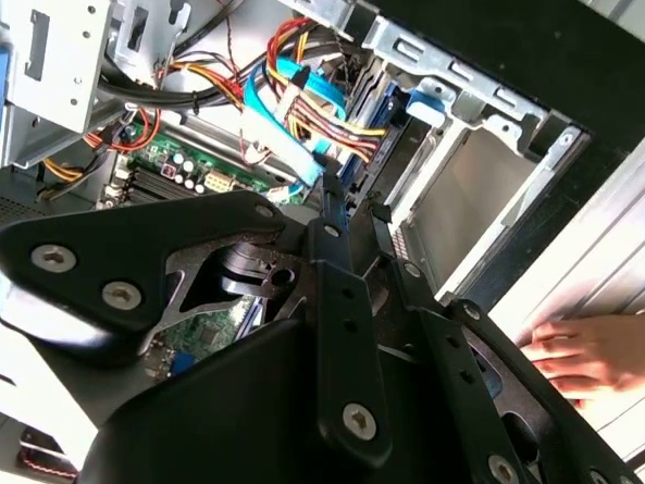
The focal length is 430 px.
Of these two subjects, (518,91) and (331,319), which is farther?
(518,91)

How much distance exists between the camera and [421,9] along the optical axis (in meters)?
0.16

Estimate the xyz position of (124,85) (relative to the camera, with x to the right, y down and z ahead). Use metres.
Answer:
(-0.117, -0.093, 0.252)

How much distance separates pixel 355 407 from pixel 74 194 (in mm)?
398

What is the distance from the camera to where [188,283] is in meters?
0.10

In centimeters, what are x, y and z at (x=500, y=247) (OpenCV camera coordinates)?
(8.6, 0.3, 20.7)

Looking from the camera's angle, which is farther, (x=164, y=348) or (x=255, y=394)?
(x=164, y=348)

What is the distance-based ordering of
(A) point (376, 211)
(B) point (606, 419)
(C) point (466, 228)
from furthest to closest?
(B) point (606, 419) → (C) point (466, 228) → (A) point (376, 211)

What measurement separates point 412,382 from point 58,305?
6.5cm

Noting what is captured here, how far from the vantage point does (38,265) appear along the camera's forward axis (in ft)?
0.21

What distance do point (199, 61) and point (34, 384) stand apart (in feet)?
0.97

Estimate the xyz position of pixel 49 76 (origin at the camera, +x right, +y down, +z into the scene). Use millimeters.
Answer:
(-118, -72, 184)

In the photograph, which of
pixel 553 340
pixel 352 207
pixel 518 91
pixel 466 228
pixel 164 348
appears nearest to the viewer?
pixel 518 91

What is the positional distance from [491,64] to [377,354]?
135 mm

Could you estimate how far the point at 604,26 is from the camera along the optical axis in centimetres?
15.7

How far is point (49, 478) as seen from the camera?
1.067ft

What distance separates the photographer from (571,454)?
84 mm

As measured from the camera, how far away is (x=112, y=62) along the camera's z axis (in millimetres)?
229

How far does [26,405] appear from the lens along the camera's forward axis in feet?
0.24

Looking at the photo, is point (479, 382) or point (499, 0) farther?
point (499, 0)

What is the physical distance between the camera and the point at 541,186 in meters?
0.19

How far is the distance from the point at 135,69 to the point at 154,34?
2.7 centimetres

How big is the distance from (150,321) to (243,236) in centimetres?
3.7
